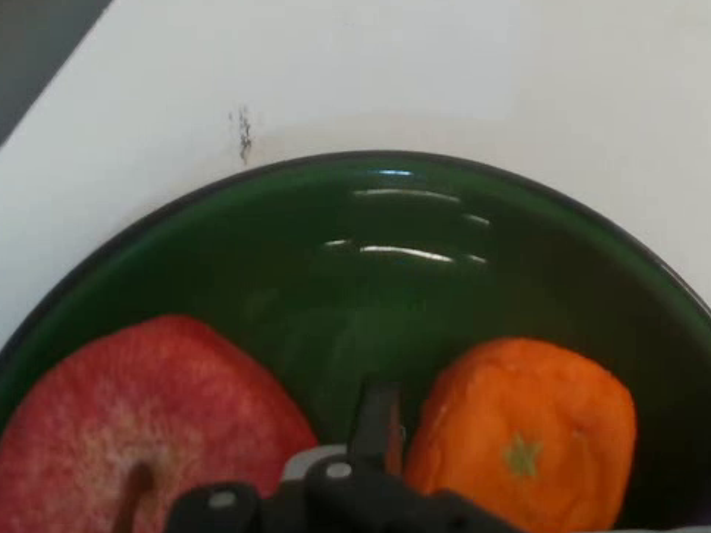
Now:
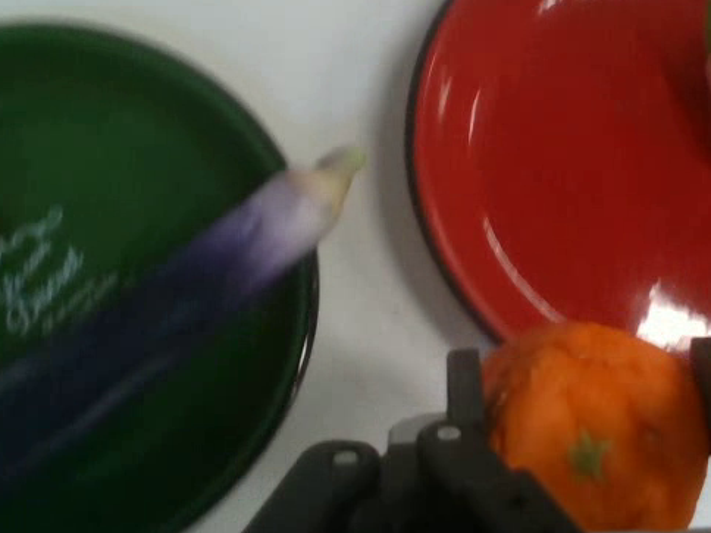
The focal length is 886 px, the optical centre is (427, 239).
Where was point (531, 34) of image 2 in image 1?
out of view
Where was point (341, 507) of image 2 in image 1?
on the gripper
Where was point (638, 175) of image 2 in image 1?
out of view
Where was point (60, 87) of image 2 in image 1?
[410, 244]
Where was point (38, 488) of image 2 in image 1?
out of view
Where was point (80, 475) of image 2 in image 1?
out of view
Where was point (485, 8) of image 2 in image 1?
out of view
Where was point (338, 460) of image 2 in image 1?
on the gripper
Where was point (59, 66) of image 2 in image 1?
[416, 218]
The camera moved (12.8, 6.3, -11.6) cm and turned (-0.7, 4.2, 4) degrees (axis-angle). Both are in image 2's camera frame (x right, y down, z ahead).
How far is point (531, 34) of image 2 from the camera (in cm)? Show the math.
Match in image 1: out of view, so can't triangulate
Estimated depth ~ 39.4 cm
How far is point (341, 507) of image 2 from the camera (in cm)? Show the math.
Match in image 1: it moves with the camera, so can't triangulate
Estimated depth ~ 12.2 cm
